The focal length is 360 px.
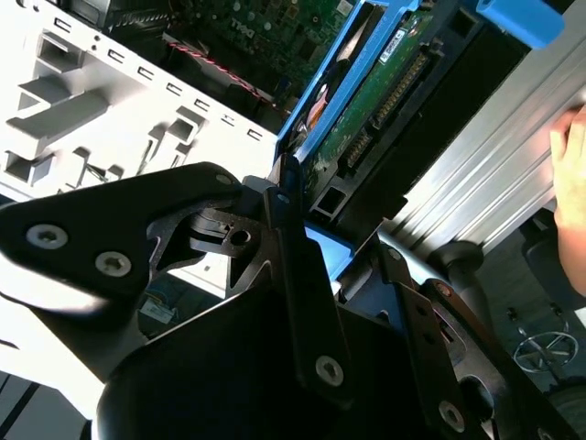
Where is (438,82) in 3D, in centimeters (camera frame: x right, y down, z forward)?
(4.1, -3.8, 10.1)

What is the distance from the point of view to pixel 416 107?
0.346 feet

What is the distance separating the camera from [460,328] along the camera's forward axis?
0.359 ft

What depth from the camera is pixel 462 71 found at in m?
0.10

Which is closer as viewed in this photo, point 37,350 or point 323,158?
point 37,350

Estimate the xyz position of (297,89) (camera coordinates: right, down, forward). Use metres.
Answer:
(0.006, -0.144, 0.406)

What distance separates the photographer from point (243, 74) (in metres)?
0.29

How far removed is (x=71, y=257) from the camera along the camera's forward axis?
65mm

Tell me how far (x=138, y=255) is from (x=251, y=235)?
4.5 cm

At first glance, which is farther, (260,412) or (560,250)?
(560,250)

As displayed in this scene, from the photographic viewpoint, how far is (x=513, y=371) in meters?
0.10

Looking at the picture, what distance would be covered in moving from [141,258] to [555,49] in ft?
1.60

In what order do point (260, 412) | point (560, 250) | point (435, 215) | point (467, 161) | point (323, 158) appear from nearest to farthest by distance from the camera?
point (260, 412)
point (323, 158)
point (467, 161)
point (435, 215)
point (560, 250)

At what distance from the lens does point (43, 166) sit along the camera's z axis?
1.528 feet

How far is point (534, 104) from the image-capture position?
1.379 feet

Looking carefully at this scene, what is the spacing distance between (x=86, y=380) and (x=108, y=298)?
0.56 inches

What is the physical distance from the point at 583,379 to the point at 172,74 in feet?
6.30

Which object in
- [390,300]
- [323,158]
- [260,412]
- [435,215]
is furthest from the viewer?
[435,215]

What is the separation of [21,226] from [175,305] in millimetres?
1887

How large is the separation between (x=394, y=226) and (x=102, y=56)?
0.41 meters

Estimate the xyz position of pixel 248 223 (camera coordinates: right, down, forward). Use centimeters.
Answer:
(-1.3, 0.2, 11.0)

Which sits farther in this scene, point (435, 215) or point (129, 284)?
point (435, 215)

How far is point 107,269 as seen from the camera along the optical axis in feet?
0.22
